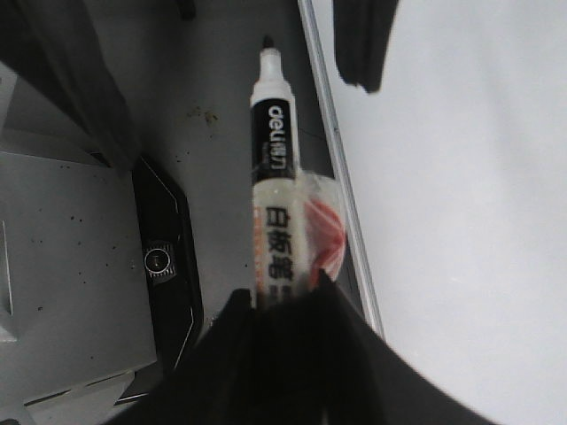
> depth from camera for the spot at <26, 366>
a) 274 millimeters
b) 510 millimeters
b)
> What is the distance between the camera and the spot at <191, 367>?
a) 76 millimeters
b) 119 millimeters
a)
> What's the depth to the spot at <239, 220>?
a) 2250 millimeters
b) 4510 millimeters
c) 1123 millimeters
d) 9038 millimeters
c)
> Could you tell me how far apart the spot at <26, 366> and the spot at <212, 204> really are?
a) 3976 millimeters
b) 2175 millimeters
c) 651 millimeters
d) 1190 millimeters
c)
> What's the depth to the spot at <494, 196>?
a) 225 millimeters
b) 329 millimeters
b)
